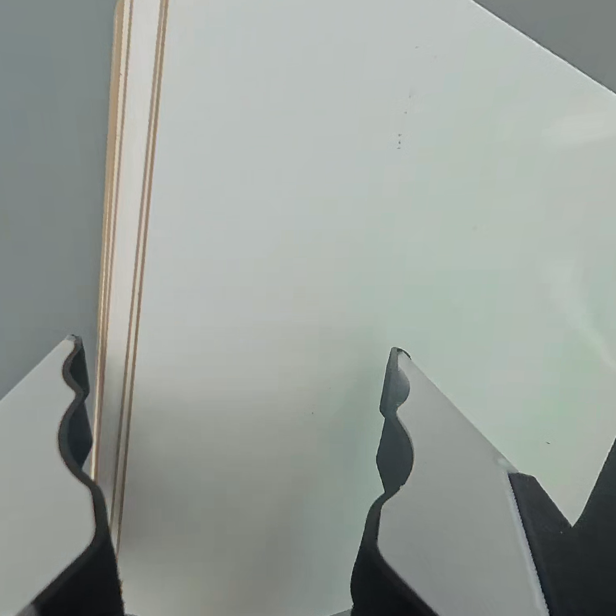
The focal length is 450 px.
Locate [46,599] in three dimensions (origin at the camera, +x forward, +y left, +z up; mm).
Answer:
(51, 37, -41)

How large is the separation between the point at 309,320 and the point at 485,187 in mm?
83

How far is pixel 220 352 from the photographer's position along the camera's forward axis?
127 mm

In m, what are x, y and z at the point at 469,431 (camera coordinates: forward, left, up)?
(0.100, -0.033, -0.028)

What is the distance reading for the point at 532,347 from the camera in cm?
22.7

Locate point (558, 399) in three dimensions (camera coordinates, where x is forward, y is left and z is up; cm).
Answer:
(25.6, -12.8, -5.2)

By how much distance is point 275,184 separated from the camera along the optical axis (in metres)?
0.129

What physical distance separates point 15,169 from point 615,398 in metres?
0.332

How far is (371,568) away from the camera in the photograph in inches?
2.63

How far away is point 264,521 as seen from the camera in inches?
5.88

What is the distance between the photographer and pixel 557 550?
0.073 m

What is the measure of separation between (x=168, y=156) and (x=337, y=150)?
0.050m

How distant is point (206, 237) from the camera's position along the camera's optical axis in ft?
0.390

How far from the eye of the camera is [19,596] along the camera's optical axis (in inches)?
2.00

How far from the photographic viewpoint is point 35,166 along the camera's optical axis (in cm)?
13.5
